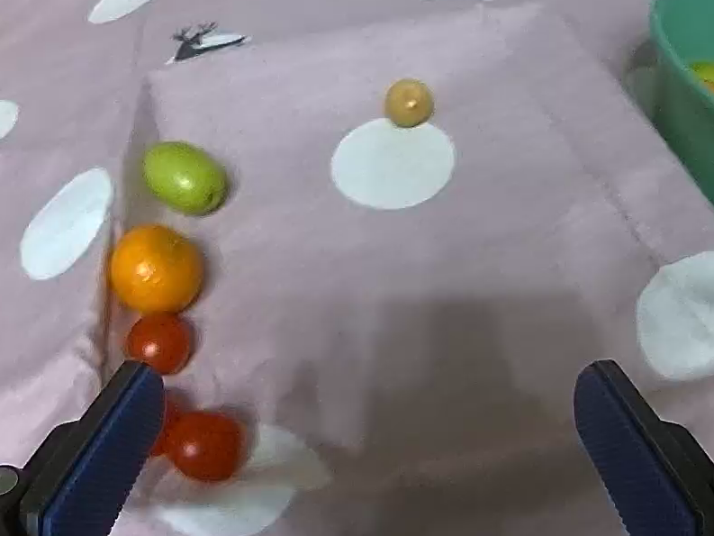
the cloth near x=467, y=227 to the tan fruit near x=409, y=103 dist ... 8.5 cm
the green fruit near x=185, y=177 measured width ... 3.6 cm
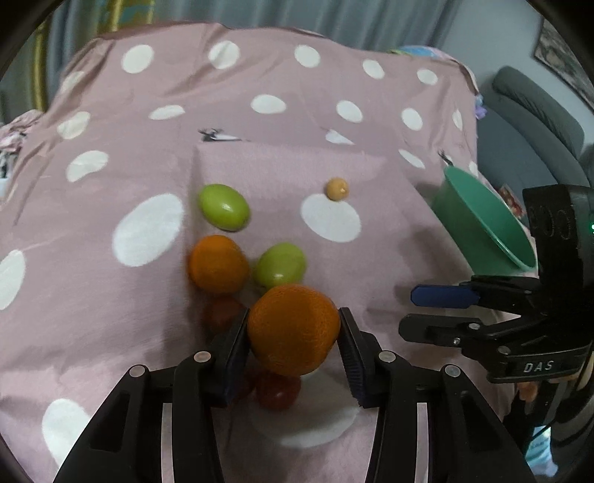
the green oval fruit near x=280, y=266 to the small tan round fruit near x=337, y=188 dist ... 13.8 cm
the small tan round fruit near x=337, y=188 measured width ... 2.8 cm
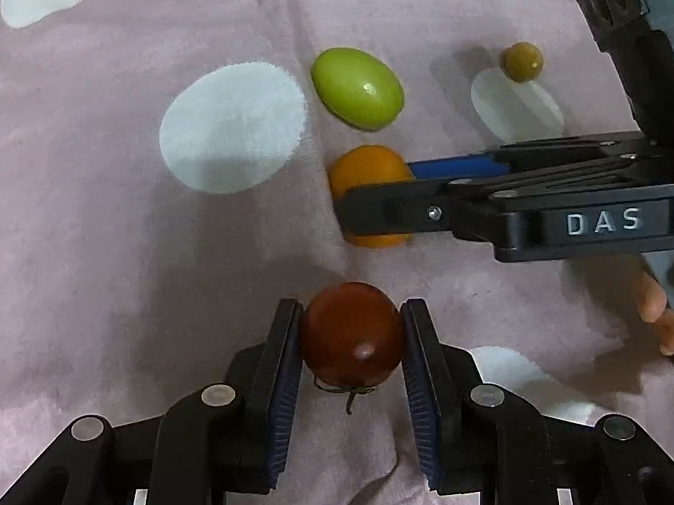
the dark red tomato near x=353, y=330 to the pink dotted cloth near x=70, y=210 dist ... 14.1 cm
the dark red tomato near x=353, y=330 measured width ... 2.8 cm
